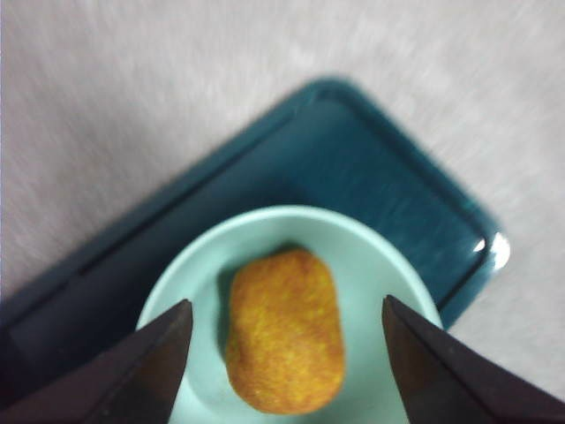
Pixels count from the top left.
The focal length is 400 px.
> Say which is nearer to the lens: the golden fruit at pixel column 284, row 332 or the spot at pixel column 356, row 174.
golden fruit at pixel column 284, row 332
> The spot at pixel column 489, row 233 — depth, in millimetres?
244
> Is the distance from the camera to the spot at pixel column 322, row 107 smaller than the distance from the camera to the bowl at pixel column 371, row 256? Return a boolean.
False
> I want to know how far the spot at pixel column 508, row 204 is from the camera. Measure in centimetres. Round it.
26
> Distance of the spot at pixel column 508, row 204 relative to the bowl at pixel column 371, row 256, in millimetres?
130
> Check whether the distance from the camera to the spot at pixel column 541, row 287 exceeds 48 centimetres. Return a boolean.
False
